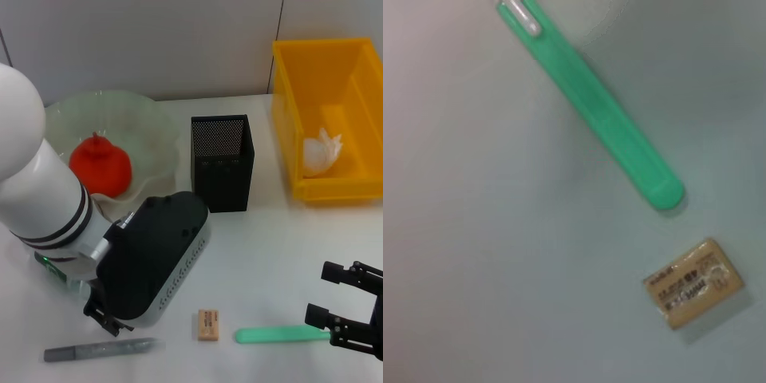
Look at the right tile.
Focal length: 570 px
- the eraser at pixel (695, 284) breadth (centimetres): 2
- depth at the art knife at pixel (592, 104) (centimetres): 24
- the eraser at pixel (695, 284) max extent (centimetres): 3
- distance camera to the eraser at pixel (695, 284) (centimetres): 22
